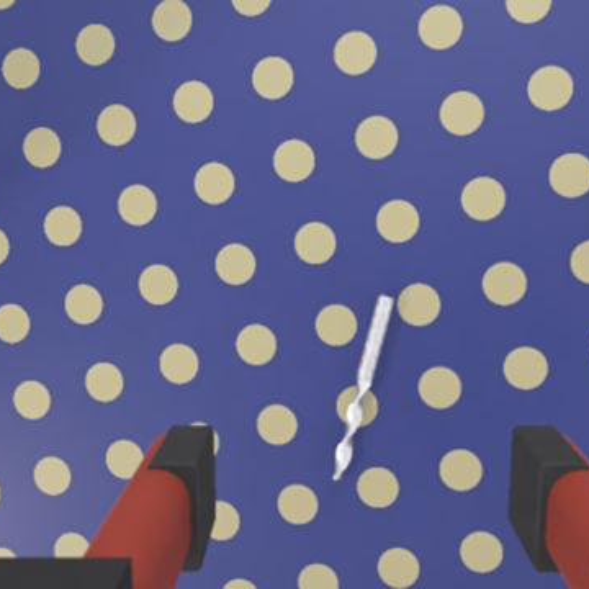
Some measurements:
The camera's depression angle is 80°.
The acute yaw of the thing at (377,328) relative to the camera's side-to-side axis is 75°.
